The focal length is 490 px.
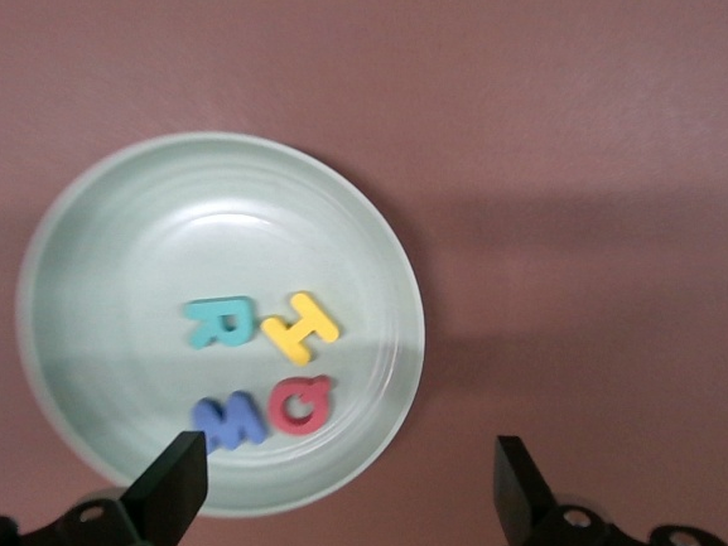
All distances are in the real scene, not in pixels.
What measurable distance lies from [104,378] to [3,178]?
11.6 centimetres

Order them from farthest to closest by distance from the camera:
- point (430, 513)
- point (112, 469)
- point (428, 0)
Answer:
point (430, 513), point (112, 469), point (428, 0)

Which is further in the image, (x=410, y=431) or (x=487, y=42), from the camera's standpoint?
(x=410, y=431)

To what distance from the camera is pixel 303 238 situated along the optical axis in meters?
0.26

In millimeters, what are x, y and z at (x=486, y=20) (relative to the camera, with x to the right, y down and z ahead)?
(61, -126, 240)

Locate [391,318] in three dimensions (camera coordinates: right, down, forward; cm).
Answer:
(1.5, 2.4, 25.6)

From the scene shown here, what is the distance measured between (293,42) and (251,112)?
0.04m

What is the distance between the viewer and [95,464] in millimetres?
257

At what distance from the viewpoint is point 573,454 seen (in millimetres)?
285

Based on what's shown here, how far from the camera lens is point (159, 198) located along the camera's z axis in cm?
25.1

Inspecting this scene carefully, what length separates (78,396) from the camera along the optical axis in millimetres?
264

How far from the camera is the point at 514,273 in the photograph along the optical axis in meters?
0.26

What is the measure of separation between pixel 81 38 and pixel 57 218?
0.294 ft

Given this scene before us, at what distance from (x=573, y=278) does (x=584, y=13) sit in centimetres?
13.5

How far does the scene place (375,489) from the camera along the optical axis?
11.41 inches

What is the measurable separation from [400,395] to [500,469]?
11.1 cm

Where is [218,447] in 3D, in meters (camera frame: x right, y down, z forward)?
(-0.082, 0.099, 0.279)

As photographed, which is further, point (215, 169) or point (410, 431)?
point (410, 431)

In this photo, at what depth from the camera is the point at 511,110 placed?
0.25m

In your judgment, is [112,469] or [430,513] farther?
[430,513]

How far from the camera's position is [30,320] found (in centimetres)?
24.5

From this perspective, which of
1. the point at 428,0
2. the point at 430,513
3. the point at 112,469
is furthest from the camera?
the point at 430,513

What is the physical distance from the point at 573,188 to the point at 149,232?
223mm
